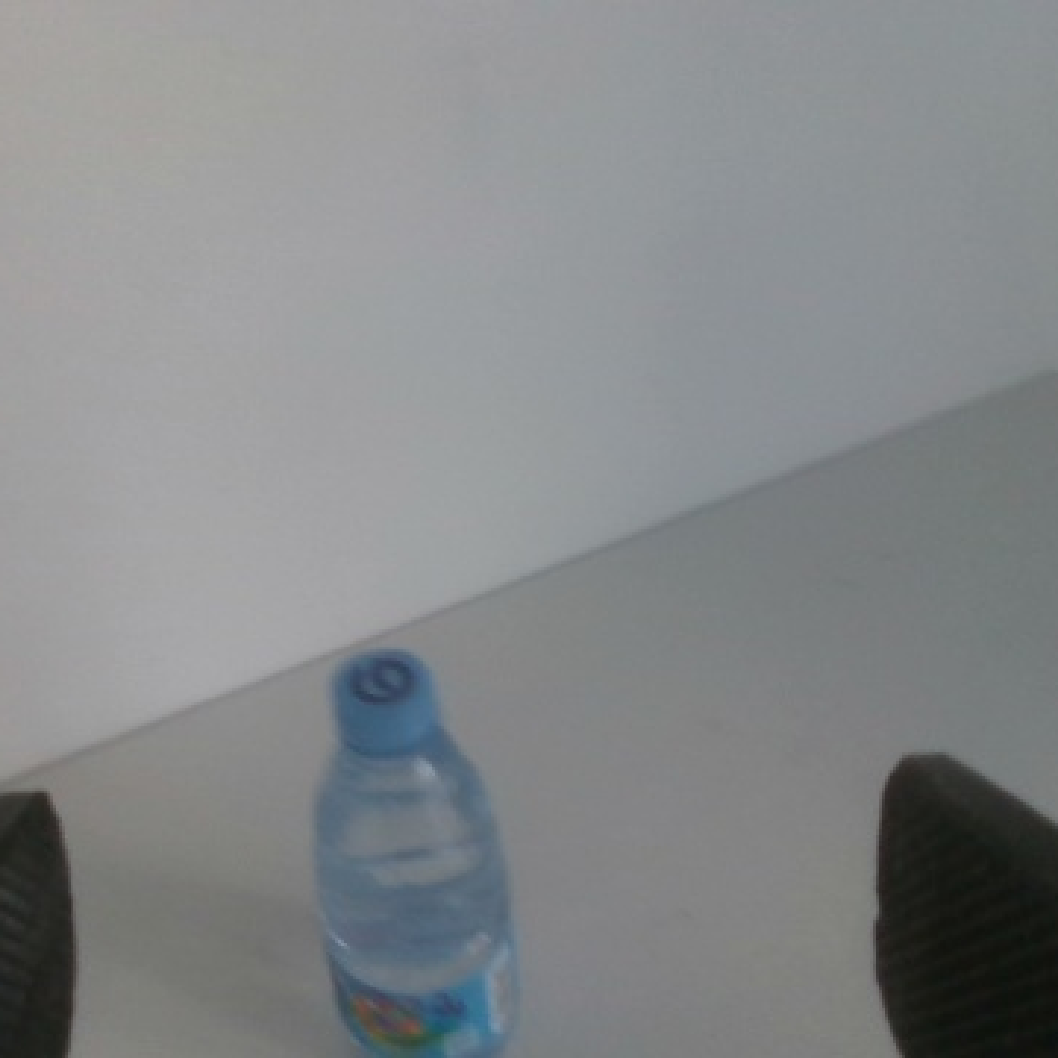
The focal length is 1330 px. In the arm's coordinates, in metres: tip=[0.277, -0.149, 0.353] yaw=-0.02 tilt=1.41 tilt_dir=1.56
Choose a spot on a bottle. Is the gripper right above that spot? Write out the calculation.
Bottle: at (418, 880)
Where the gripper would land: below the picture
Error right in the picture ≈ -0.022 m
Error up in the picture ≈ 0.203 m
Picture right, in the arm's axes = (cos(yaw), sin(yaw)) = (cos(-0.02), sin(-0.02)) = (1.000, -0.020)
Picture up, in the arm's axes = (-sin(yaw), cos(yaw)) = (0.020, 1.000)
Move = error right × picture right + error up × picture up = -0.022 × (1.000, -0.020) + 0.203 × (0.020, 1.000) = (-0.018, 0.203) m
New position = tip + move = (0.277, -0.149) + (-0.018, 0.203) = (0.259, 0.054) m
Length of the move = √((-0.018)² + 0.203²) = 0.204 m
Lined up (within 0.02 m)? 0.204 ≥ 0.02, so no
